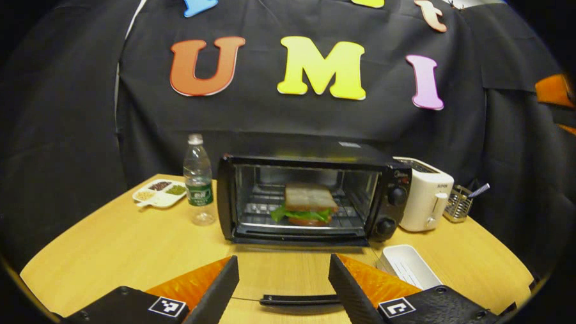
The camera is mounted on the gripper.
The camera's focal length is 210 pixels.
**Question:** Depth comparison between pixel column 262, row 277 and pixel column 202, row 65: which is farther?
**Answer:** pixel column 202, row 65

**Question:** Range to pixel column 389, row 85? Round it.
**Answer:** The camera is 28 inches from pixel column 389, row 85.

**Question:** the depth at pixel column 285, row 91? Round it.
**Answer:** About 28 inches.

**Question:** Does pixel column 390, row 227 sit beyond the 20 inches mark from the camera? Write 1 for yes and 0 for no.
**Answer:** 0

